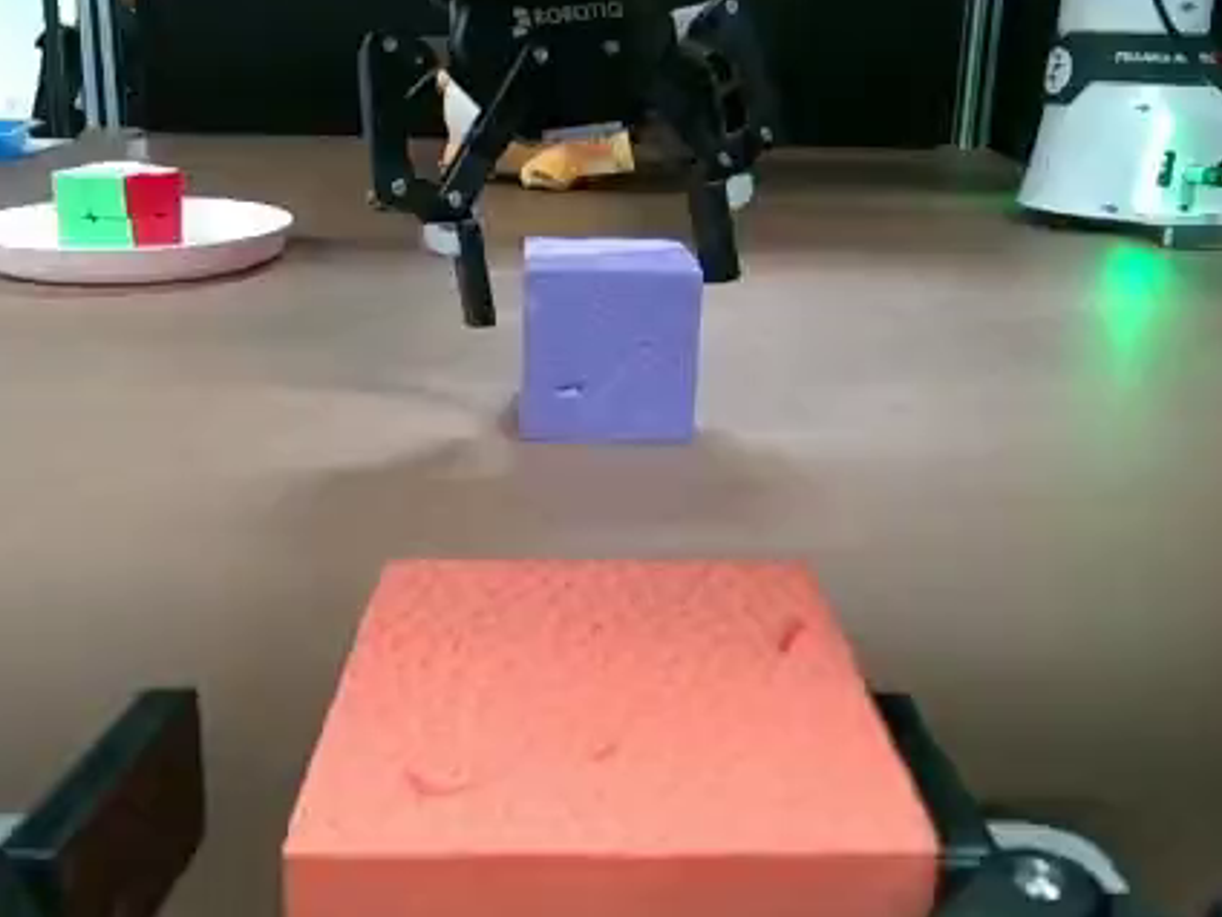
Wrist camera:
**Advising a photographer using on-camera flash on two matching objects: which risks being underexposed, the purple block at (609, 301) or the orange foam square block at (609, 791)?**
the purple block

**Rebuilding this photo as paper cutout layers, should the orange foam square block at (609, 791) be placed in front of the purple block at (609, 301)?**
yes

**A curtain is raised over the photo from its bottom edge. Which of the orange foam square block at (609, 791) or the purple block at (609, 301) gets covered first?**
the orange foam square block

